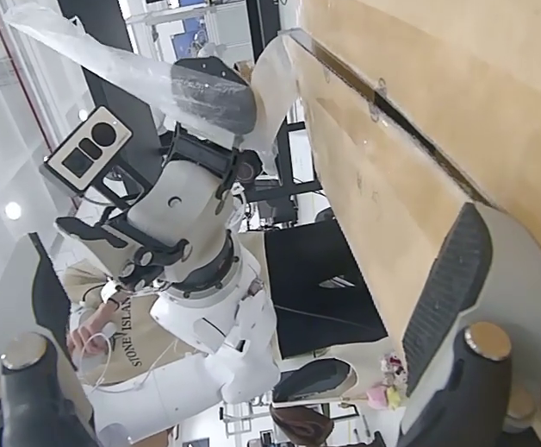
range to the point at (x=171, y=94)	24 cm.
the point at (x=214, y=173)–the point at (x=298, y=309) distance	69 cm.
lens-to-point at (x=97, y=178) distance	30 cm.
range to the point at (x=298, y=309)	91 cm.
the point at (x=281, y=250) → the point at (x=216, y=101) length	74 cm.
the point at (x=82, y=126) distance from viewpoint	30 cm.
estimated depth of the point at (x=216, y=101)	23 cm.
